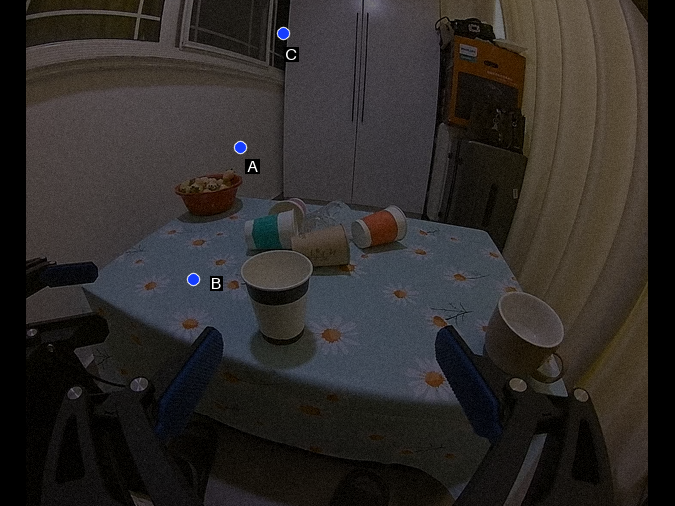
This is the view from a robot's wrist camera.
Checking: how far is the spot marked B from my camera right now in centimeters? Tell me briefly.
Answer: The depth of the spot marked B is 38.4 centimetres.
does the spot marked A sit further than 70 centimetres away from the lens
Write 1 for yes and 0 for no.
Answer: 1
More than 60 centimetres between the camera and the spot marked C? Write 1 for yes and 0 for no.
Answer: 1
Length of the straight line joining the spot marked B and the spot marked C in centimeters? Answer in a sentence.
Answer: The distance of the spot marked B from the spot marked C is about 182.9 centimetres.
